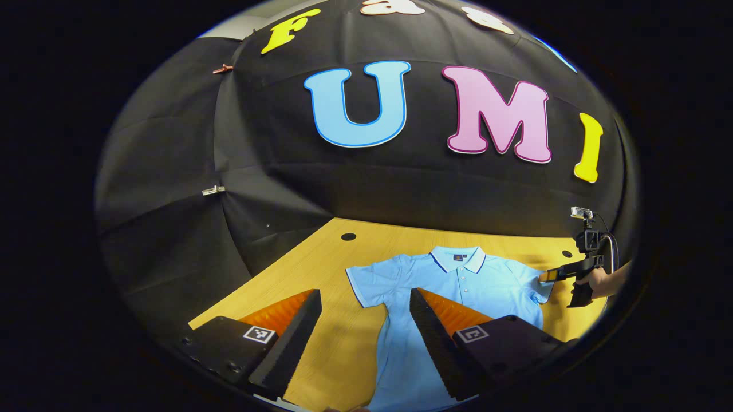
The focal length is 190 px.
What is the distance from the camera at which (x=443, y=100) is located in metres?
0.368

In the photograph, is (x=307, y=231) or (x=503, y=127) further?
(x=307, y=231)

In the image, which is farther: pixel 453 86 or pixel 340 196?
pixel 340 196

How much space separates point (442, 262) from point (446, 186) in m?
0.251

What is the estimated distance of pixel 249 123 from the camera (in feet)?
1.829

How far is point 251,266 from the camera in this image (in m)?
0.682

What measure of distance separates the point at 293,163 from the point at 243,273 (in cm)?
59.4

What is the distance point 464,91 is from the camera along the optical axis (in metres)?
0.329

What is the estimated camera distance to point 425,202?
57.0 cm

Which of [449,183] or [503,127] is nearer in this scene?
[503,127]

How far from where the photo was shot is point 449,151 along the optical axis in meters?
0.441

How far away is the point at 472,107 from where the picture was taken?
0.346m

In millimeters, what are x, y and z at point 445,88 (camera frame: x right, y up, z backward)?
(208, 363, -345)

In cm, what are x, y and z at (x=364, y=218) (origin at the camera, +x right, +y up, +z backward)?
(-0.5, -3.8, -70.0)

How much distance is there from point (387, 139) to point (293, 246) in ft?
2.097

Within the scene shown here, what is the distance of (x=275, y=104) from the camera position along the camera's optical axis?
50.1cm

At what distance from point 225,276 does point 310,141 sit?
2.369 ft
